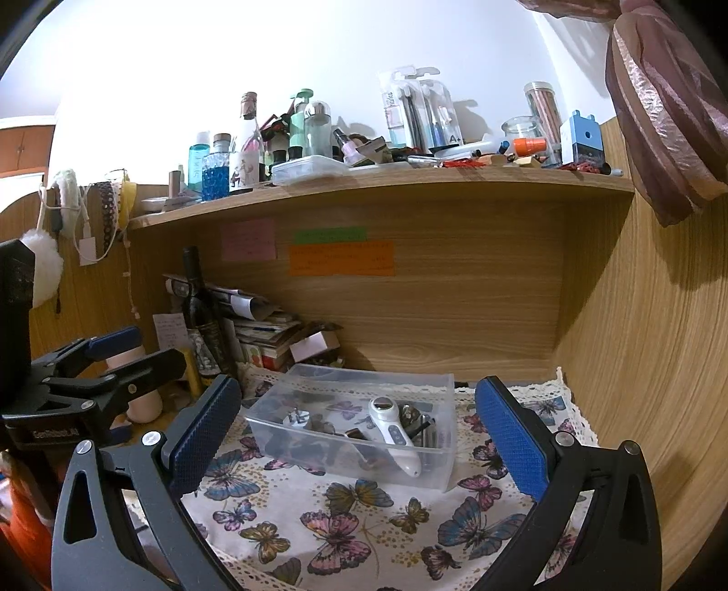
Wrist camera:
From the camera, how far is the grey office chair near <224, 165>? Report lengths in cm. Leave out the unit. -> Not in frame
